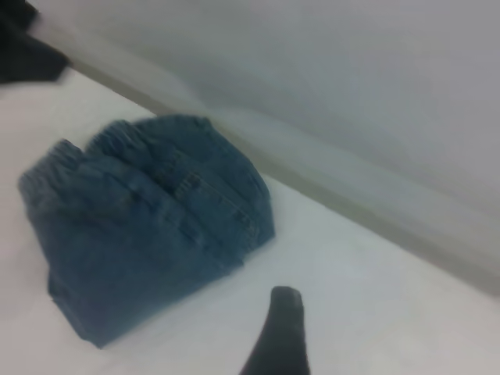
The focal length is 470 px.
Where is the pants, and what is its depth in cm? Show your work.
Location: (148, 226)
Edges: (48, 262), (240, 153)
Apparent span = √((240 − 48)² + (262 − 153)²) = 221 px
Actual span ≈ 28.7 cm
Depth = focal length × actual span ÷ apparent span = 470 × 28.7 ÷ 221 = 61.0 cm
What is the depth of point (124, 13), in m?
0.638
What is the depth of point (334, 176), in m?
0.657
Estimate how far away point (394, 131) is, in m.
0.534
